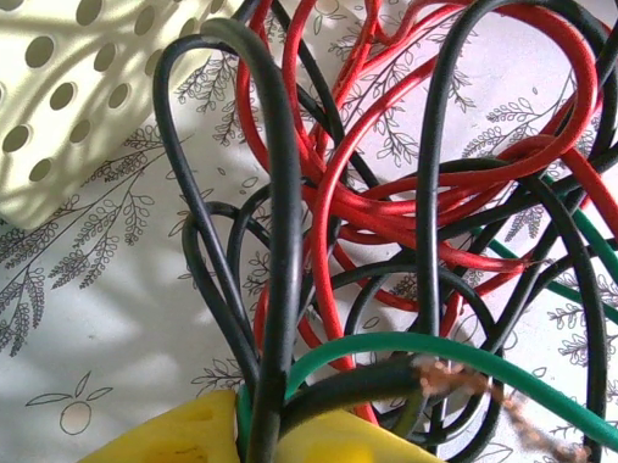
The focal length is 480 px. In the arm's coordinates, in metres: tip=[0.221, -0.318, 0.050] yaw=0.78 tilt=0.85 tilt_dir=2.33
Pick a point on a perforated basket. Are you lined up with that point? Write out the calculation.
Perforated basket: at (5, 63)
Spot straight below the gripper: (258, 418)
Error right in the picture: about -0.048 m
Error up in the picture: about 0.062 m
Picture right, in the arm's axes = (cos(yaw), sin(yaw)) = (cos(0.78), sin(0.78)) = (0.711, 0.703)
Picture up, in the arm's axes = (-sin(yaw), cos(yaw)) = (-0.703, 0.711)
Move = error right * picture right + error up * picture up = -0.048 * (0.711, 0.703) + 0.062 * (-0.703, 0.711) = (-0.078, 0.010) m
Target = tip + move = (0.221, -0.318) + (-0.078, 0.010) = (0.143, -0.308) m
Distance to move = sqrt((-0.078)^2 + 0.010^2) = 0.079 m
Lined up (within 0.02 m)? 0.079 >= 0.02, so no
